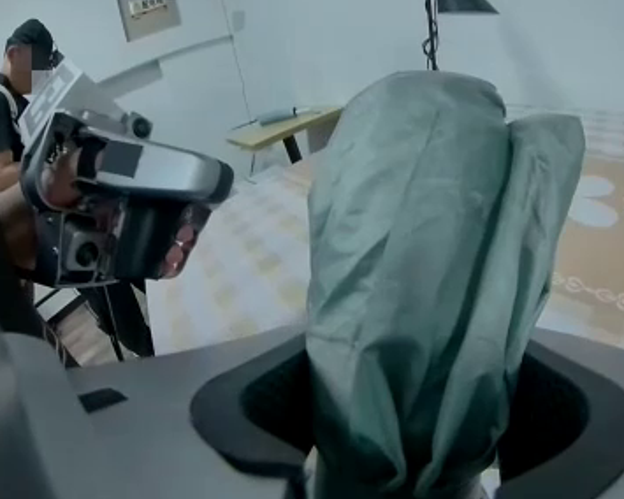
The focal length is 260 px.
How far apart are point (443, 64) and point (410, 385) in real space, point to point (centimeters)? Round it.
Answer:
101 centimeters
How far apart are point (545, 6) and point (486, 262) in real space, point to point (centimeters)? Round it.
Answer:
84 centimeters
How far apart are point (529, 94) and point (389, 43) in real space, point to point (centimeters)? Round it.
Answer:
63 centimeters
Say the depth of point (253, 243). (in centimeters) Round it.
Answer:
47 centimeters
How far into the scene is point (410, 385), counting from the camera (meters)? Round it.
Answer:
0.08 meters
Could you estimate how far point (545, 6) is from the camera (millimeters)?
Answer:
312 millimeters
